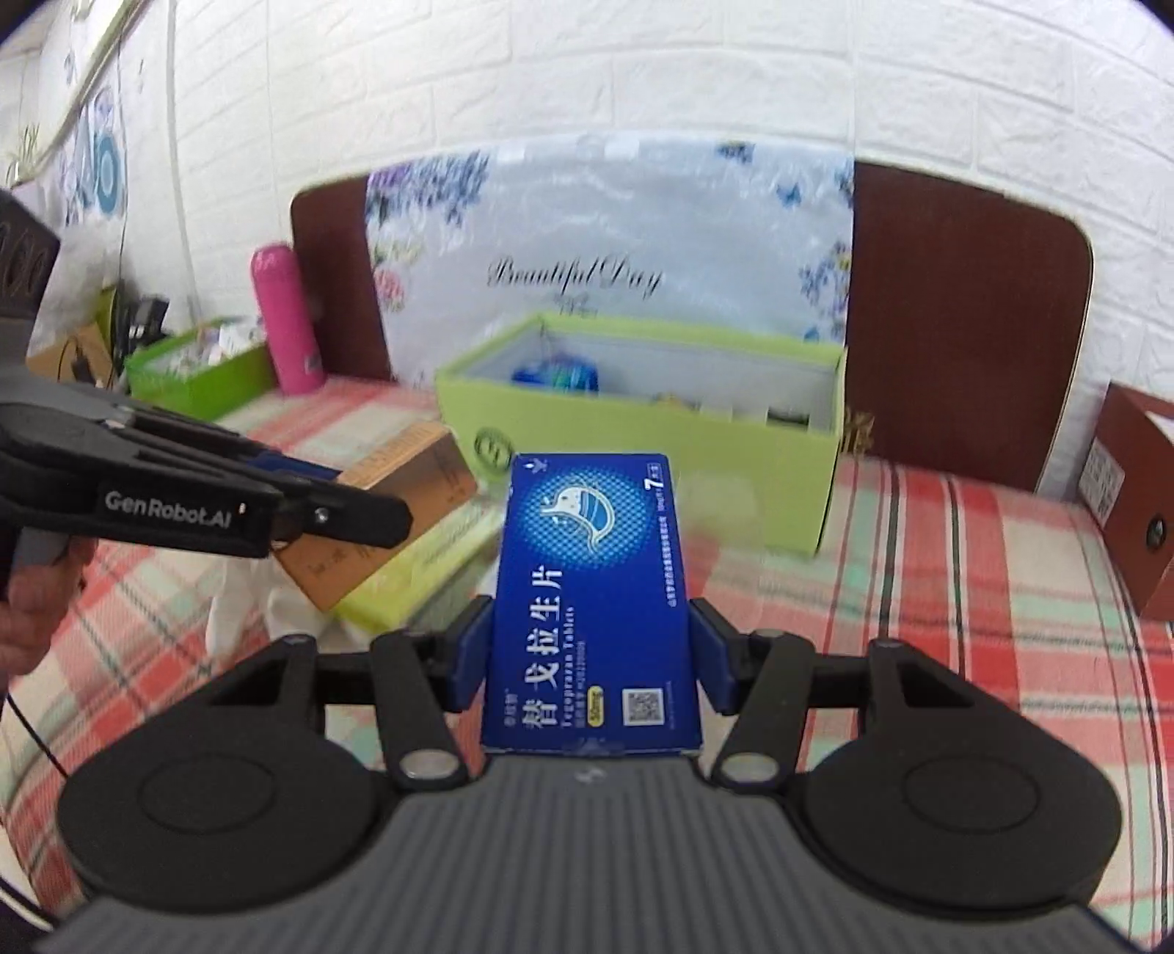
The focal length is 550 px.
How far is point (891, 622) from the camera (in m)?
0.28
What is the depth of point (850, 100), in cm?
31.6
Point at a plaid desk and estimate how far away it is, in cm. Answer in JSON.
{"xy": [954, 588], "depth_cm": 28.8}
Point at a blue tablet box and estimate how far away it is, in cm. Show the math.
Position in the image: (591, 602)
Edges: (493, 605), (689, 605)
Span in pixels = 689 − 493 = 196 px
True span ≈ 5.0 cm
Depth = focal length × true span / span in pixels = 550 × 5.0 / 196 = 14.0 cm
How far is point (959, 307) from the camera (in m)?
0.34
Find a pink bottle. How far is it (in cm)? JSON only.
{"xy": [283, 323], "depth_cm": 58.9}
